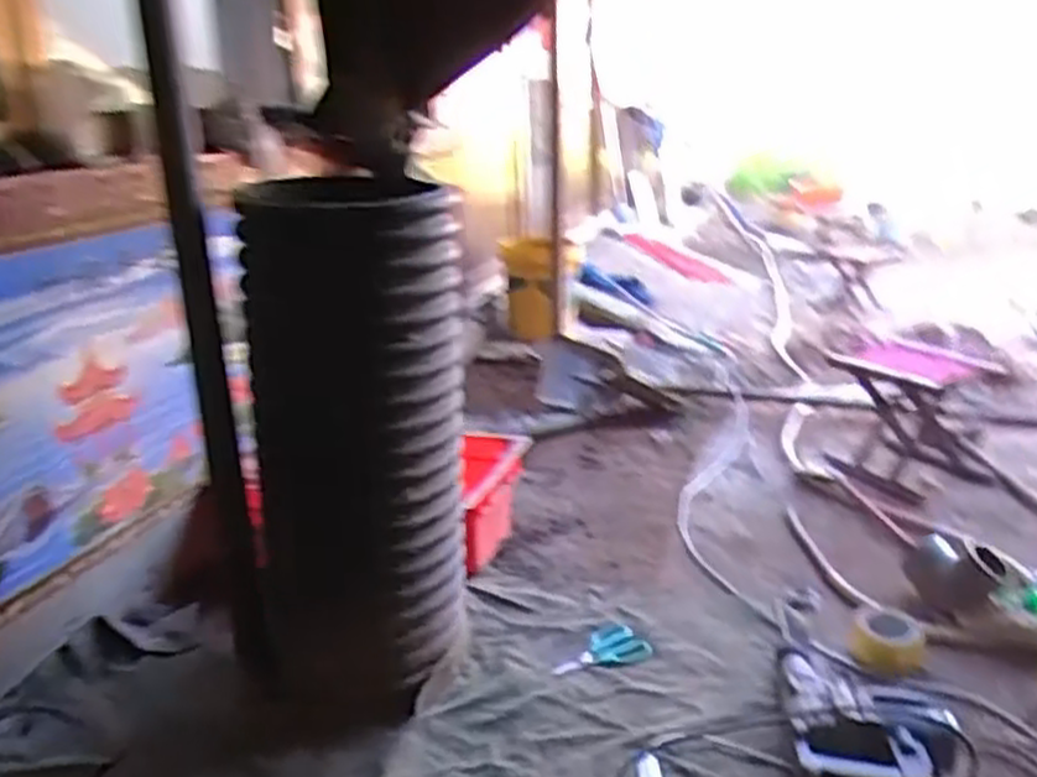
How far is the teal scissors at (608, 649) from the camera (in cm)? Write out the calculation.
Opposite edges: (553, 670), (652, 654)
Real size across the line of sight ≈ 18.3 cm
Size in the image = sqrt((652 - 553)^2 + (670 - 654)^2) = 100 px
Focal length ≈ 910 px
Distance from the camera = focal length * real size / size in the image = 910 * 18.3 / 100 = 166.5 cm
